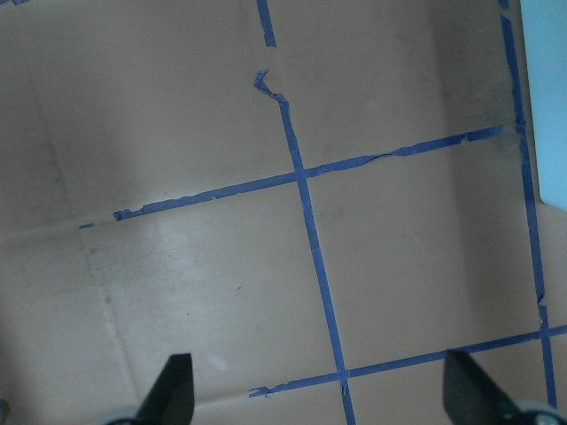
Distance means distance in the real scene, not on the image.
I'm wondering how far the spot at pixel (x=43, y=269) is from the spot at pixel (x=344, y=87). 390 mm
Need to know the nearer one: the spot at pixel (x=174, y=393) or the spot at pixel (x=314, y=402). the spot at pixel (x=174, y=393)
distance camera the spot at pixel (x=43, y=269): 462 mm
